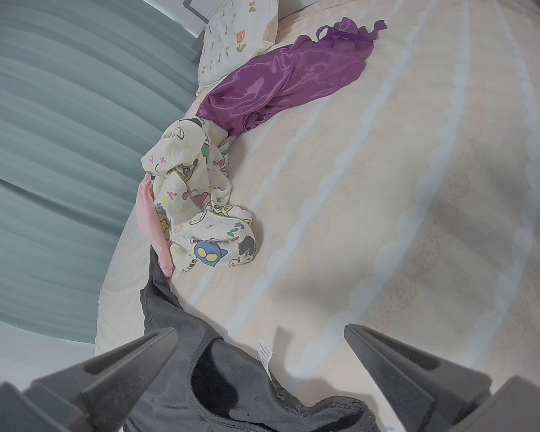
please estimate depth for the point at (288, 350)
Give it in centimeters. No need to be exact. Approximately 12cm.
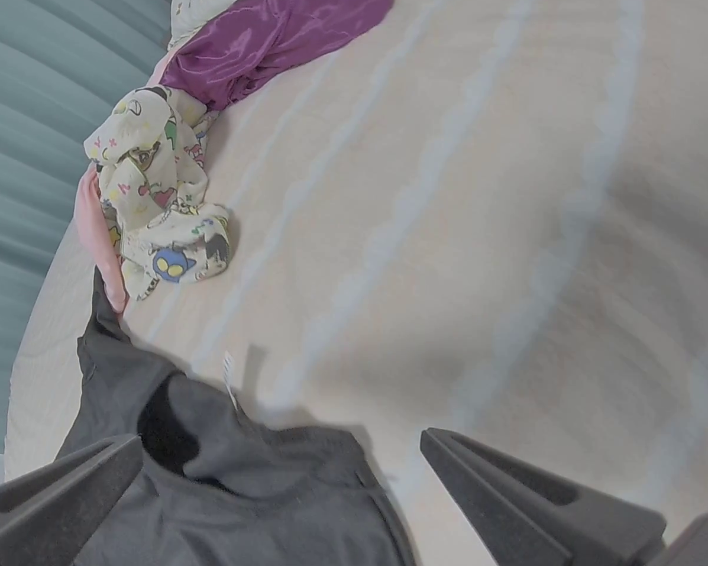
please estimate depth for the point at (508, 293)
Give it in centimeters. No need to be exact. Approximately 13cm.
